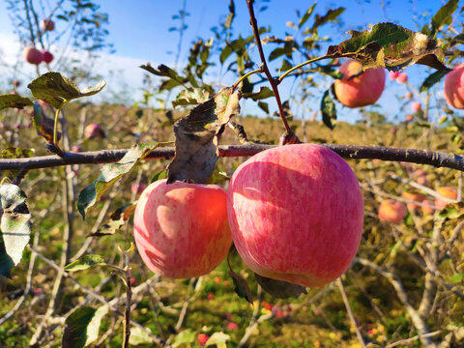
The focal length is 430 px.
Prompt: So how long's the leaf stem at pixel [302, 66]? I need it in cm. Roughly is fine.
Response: It measures roughly 4 centimetres.

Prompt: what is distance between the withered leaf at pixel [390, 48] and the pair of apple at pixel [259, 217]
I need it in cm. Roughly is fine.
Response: Just about 13 centimetres.

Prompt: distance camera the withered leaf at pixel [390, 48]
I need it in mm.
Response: It's about 261 millimetres away.

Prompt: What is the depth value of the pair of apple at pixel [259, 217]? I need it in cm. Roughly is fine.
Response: I'd say 27 centimetres.

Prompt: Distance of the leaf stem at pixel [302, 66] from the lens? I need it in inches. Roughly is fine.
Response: Around 11 inches.

